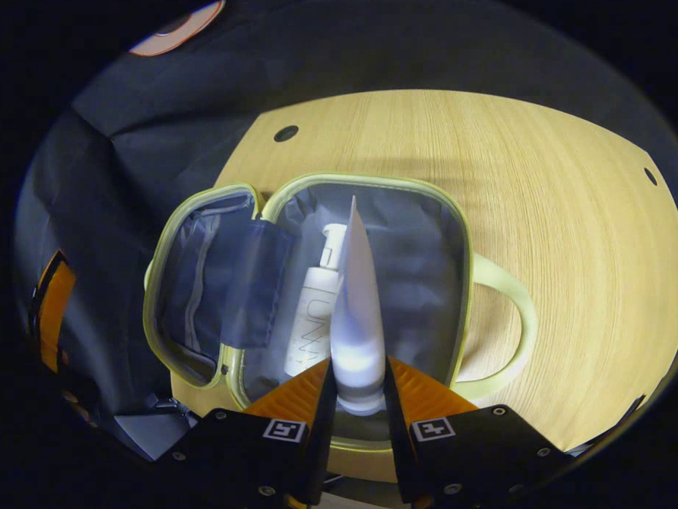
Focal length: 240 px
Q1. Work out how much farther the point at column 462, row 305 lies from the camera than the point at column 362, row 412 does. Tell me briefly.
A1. I'd say 0.035 meters.

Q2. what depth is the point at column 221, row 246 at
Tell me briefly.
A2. Around 0.292 meters.

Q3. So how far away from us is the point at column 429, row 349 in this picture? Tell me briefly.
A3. It's about 0.181 meters away.

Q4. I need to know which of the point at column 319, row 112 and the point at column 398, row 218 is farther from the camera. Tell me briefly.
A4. The point at column 319, row 112 is the more distant one.

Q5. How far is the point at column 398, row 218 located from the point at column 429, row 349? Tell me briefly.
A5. Estimated: 0.149 meters.

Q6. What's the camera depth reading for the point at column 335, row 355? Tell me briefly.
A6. Around 0.111 meters.

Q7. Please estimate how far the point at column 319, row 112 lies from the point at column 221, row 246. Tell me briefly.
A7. I'd say 0.365 meters.

